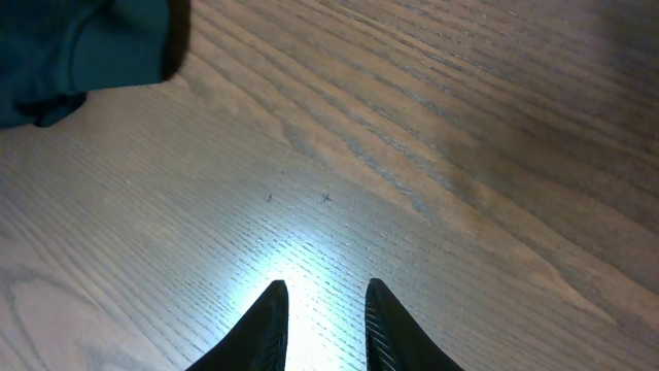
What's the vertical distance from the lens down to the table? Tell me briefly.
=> It's 20.1 centimetres up.
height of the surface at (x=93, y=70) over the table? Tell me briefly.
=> Its height is 1.8 centimetres.
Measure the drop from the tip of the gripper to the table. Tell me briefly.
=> The drop is 10.9 centimetres.
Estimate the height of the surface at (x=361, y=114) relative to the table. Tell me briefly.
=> Its height is 0.0 centimetres.
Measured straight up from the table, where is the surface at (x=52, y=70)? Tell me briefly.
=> It's 1.8 centimetres up.
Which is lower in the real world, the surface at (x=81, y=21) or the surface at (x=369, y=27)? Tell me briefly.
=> The surface at (x=369, y=27) is lower.
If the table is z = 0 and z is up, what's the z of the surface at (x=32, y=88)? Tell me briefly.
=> Its height is 1.7 centimetres.
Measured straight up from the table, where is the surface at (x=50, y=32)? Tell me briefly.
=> Its height is 2.0 centimetres.
